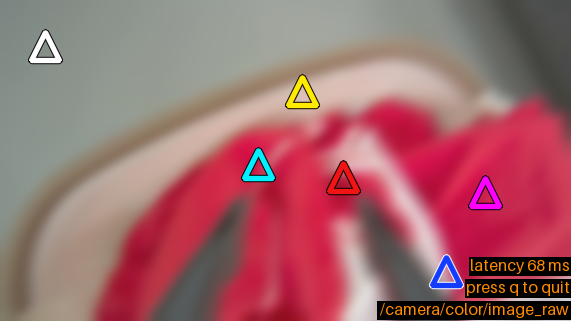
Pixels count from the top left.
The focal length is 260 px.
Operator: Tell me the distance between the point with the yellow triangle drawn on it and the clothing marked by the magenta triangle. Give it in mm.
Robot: Roughly 131 millimeters.
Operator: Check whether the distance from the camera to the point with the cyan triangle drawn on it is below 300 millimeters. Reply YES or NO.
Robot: YES.
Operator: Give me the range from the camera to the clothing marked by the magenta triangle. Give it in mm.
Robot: Roughly 148 millimeters.
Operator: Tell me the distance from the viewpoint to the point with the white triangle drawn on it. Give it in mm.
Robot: Roughly 298 millimeters.
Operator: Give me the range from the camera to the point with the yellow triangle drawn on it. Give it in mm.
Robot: Roughly 176 millimeters.
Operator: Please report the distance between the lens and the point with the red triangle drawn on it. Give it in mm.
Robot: Roughly 192 millimeters.
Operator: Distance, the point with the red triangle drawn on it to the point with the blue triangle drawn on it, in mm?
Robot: Roughly 90 millimeters.
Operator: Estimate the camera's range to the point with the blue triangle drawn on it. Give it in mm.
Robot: Roughly 145 millimeters.
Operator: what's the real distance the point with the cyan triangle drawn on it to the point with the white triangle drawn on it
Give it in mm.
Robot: Roughly 318 millimeters.
